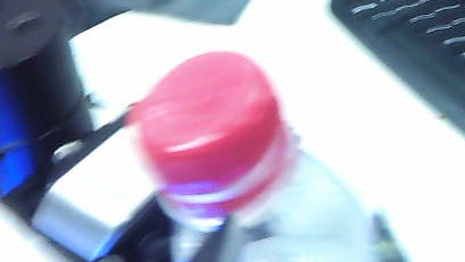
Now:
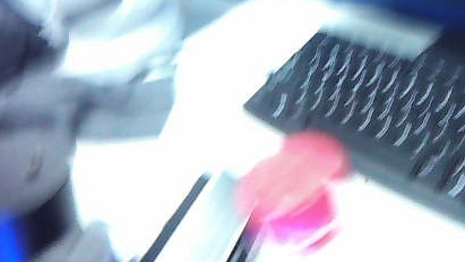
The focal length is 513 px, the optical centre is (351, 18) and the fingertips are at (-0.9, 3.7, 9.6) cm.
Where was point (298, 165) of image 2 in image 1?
[223, 78]
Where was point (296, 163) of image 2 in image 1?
[222, 77]
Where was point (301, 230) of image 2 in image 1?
[197, 181]
